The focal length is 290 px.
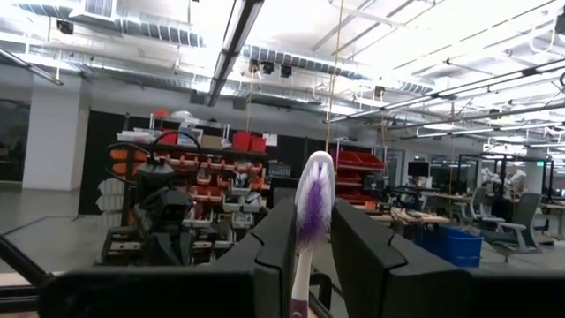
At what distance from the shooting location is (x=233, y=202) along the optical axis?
225.2 centimetres

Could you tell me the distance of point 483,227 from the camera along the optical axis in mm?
3662

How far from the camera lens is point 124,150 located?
239.5 centimetres

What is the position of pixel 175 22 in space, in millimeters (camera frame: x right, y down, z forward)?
(-1389, -1765, 3617)

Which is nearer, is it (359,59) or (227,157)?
(227,157)

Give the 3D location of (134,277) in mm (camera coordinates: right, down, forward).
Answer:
(-18, 14, 35)

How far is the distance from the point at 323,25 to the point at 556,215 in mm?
5362

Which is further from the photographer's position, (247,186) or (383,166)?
(383,166)

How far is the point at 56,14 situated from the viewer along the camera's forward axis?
11.354 ft

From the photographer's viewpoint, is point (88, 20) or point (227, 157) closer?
point (227, 157)

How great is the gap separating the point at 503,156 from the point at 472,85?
1711mm

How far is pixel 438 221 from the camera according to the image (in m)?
2.790

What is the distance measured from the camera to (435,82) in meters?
4.749

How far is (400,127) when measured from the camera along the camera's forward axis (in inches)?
218.81

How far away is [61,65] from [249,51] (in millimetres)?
3201

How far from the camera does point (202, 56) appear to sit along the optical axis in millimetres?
4197

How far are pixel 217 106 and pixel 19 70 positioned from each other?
328.3 cm

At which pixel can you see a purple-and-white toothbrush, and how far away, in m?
(314, 199), 0.102 m
